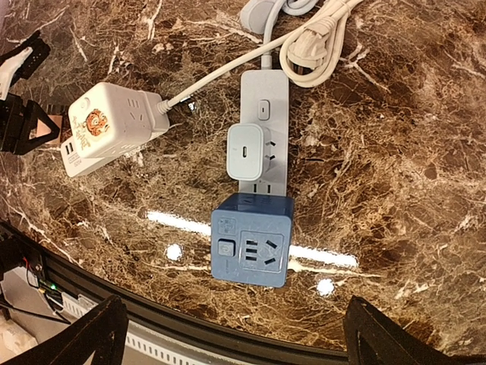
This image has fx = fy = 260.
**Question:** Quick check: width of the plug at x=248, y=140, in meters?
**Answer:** Best guess: 0.032 m.

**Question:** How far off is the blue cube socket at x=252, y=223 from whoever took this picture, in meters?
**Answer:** The blue cube socket at x=252, y=223 sits about 0.182 m away.

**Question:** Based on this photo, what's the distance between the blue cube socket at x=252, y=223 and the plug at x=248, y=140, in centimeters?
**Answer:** 6.1 cm or so.

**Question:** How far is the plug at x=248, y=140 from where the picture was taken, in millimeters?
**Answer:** About 191 mm from the camera.

